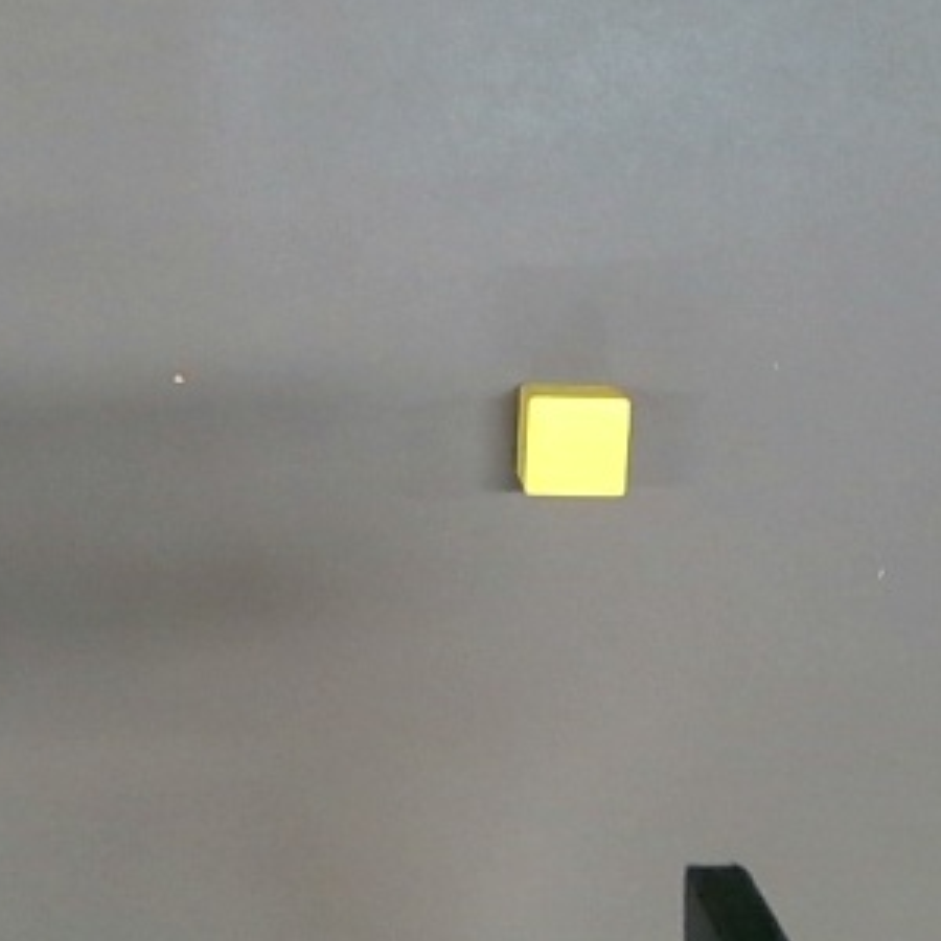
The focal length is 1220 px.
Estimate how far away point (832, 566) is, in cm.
65.5
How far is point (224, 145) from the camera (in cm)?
61.4
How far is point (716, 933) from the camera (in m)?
0.136
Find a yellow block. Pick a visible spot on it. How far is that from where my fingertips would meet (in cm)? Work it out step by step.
Where the fingertips would meet: pixel (329, 892), depth: about 16.4 cm
Yellow block: pixel (572, 421), depth: about 59.2 cm
Ahead = object depth - fingertip depth = 59.2 - 16.4 = 42.8 cm
Right of the fingertips: about 9.0 cm
Down from the fingertips: about -7.4 cm
Distance = sqrt(ahead^2 + right^2 + down^2) = sqrt(42.8^2 + 9.0^2 + (-7.4)^2) = 44.4 cm
